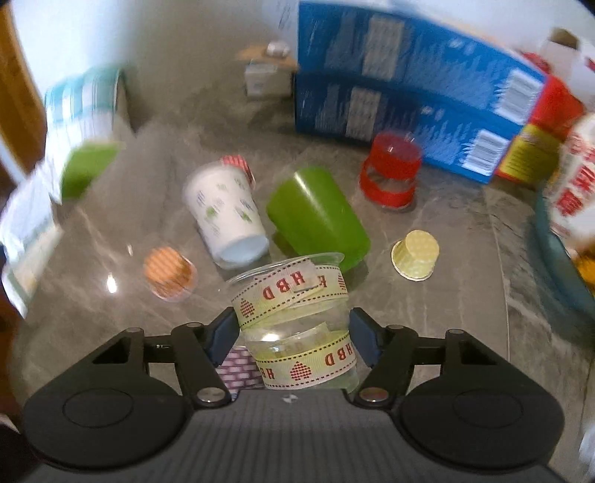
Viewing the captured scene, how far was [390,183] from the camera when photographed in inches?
11.29

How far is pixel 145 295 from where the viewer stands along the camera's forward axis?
0.818 feet

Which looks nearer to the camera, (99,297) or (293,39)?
(99,297)

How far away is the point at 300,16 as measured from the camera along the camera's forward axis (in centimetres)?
23.7

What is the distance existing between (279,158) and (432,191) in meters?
0.211

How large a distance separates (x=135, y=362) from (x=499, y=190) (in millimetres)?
480

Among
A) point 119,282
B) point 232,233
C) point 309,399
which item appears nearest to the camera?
point 309,399

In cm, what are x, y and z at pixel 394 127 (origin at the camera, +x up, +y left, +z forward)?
(16.2, -13.7, 33.6)

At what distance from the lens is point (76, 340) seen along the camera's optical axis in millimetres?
215

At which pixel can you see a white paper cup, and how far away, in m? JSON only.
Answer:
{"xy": [227, 215], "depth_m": 0.232}

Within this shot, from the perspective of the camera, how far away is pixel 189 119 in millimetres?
431

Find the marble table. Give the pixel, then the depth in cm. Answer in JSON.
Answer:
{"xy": [446, 315], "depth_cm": 23.9}

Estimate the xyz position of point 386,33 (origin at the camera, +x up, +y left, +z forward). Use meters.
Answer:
(0.238, -0.104, 0.230)

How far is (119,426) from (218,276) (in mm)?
229

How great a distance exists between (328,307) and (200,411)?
82mm

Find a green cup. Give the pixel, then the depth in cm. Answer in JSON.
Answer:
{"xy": [316, 219], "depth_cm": 22.3}

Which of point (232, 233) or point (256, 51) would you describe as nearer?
point (232, 233)

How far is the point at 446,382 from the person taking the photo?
54 millimetres

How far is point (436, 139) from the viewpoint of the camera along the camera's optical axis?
0.326 meters

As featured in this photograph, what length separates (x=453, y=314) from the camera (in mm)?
239

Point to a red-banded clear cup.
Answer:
(390, 171)
